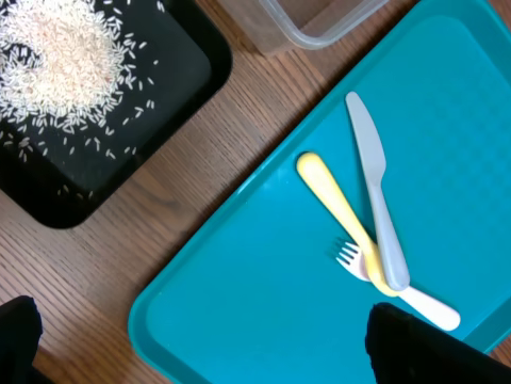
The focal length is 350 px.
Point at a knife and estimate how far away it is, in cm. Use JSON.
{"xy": [369, 147], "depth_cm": 29.7}
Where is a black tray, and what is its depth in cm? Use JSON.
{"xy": [187, 46], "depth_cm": 27.1}
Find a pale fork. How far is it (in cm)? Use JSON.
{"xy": [439, 313], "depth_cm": 33.5}
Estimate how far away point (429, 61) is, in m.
0.29
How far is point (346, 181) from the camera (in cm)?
30.5
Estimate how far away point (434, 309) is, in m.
0.33
